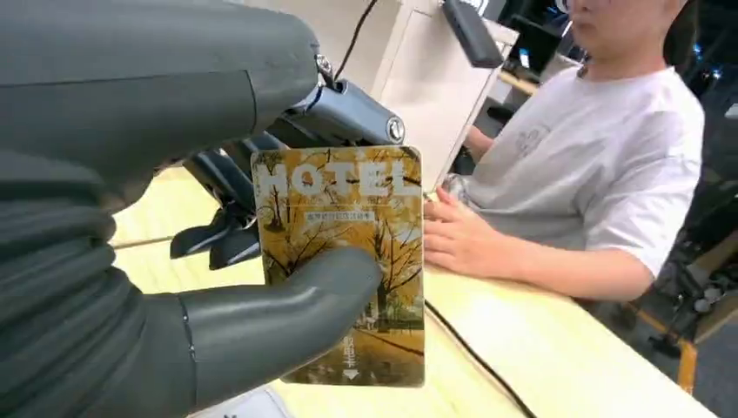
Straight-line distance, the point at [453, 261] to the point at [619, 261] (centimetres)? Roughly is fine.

roughly 21 centimetres

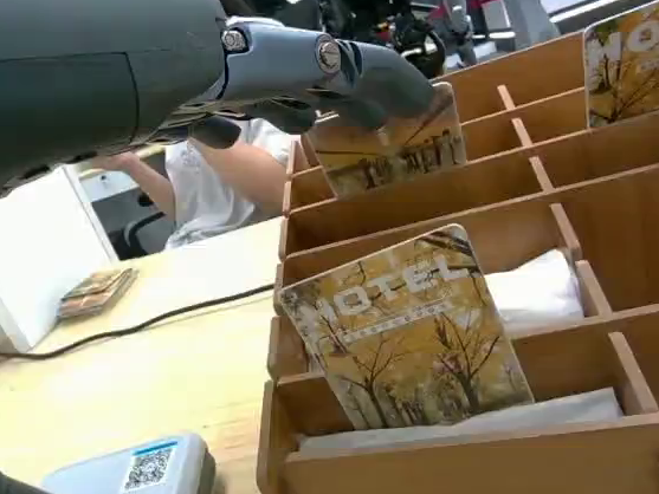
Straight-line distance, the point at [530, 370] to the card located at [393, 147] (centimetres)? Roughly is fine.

roughly 8 centimetres

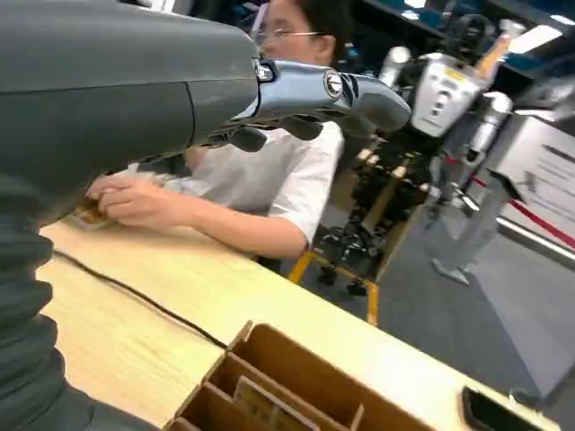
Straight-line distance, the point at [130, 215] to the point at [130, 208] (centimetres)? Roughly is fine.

roughly 1 centimetre

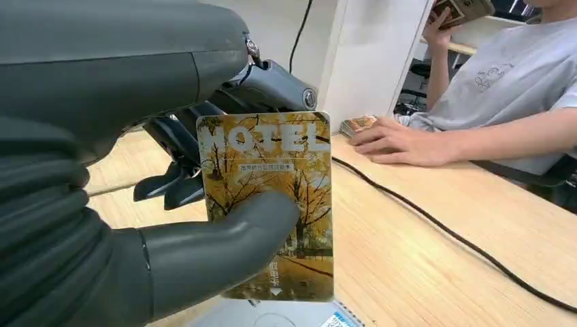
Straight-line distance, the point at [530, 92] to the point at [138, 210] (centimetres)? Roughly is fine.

roughly 65 centimetres

